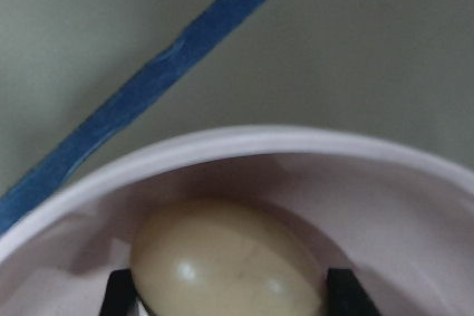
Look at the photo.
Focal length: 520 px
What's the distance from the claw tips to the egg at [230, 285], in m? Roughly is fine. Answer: ~0.03 meters
